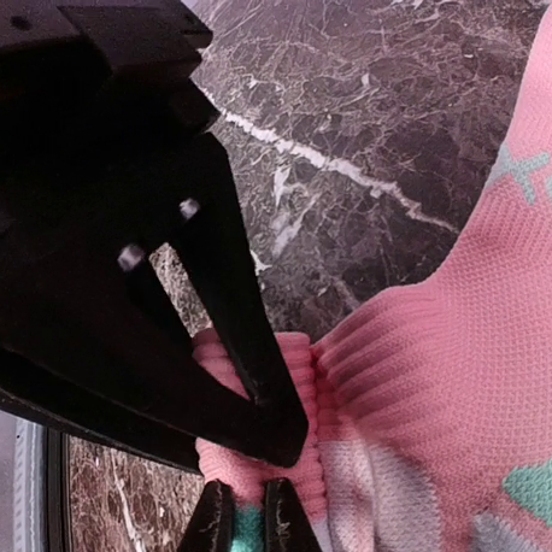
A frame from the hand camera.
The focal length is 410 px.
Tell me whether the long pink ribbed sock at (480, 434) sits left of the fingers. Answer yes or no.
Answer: no
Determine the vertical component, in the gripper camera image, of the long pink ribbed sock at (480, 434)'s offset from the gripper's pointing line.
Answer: 36 millimeters up
